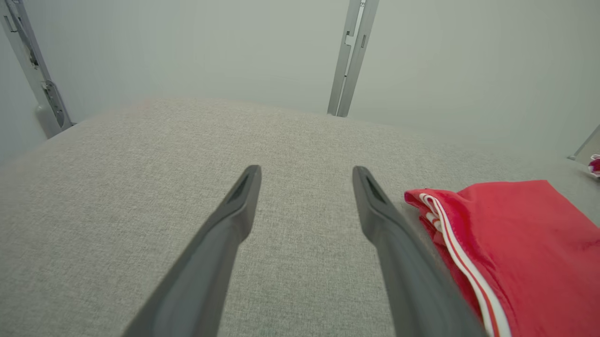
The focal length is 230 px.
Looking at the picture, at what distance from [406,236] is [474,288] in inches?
6.34

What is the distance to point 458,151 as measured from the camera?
400 mm

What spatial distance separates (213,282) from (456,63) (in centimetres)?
87.8

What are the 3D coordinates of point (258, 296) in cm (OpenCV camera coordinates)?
(-3.2, 10.4, 17.3)

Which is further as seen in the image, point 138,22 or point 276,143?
point 138,22

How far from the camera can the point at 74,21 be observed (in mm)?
667

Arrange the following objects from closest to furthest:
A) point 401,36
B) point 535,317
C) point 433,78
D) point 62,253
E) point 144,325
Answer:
point 144,325 → point 535,317 → point 62,253 → point 401,36 → point 433,78

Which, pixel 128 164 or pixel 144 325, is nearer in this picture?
pixel 144 325

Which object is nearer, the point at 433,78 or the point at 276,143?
the point at 276,143

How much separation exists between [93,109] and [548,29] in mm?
1545

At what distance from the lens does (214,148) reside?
12.17 inches

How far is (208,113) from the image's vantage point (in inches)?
15.62

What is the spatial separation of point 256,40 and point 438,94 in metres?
0.61

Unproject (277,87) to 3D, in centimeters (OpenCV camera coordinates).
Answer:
(-7.5, -24.8, 76.9)

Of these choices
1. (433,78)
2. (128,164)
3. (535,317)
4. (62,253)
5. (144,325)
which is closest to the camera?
(144,325)

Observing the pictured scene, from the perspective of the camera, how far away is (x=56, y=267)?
0.550 feet

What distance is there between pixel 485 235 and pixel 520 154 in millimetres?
374

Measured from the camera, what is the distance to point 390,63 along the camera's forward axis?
0.70 m

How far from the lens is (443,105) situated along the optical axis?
766mm

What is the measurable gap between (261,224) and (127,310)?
0.12 meters

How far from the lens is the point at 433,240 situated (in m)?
0.22

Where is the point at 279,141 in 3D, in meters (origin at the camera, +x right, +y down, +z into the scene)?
(-0.030, -0.030, 0.343)

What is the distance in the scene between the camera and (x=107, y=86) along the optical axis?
0.79 meters
